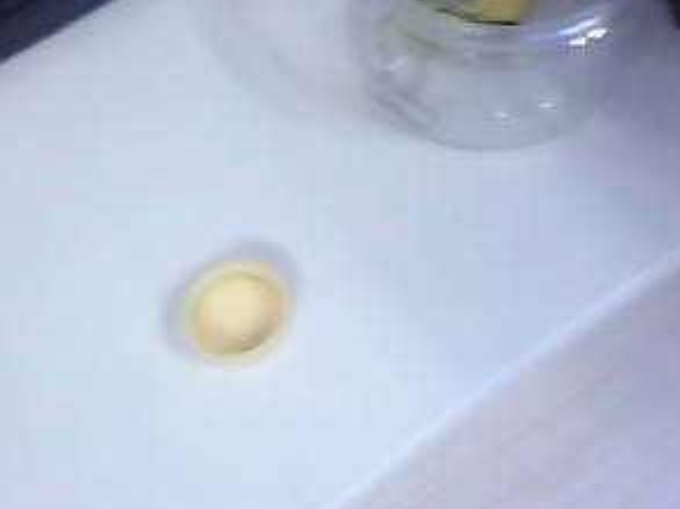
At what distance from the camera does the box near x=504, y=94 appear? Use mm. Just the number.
324

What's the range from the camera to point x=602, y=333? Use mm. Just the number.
388

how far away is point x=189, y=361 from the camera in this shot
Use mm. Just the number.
331

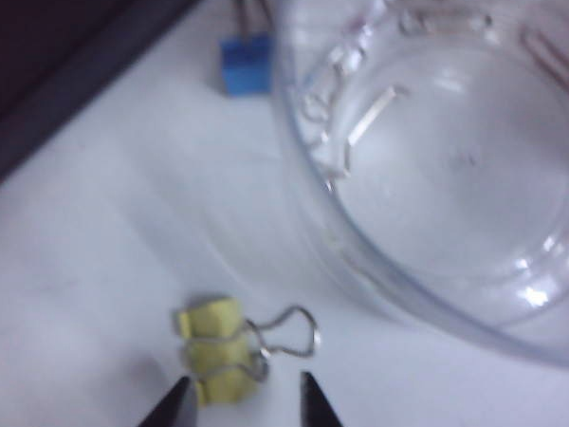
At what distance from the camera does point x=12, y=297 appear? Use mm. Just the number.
130

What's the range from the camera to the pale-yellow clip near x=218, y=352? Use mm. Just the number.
122

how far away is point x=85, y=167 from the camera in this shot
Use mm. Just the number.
136

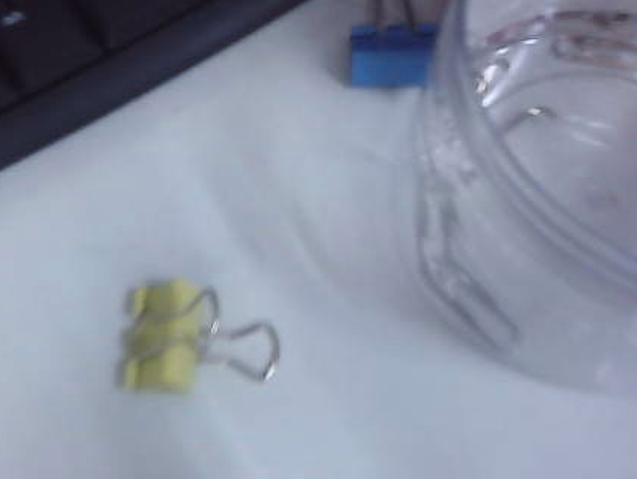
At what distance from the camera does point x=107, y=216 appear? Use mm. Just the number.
183

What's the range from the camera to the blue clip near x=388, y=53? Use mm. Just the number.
192

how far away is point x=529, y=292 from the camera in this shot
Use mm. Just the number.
145

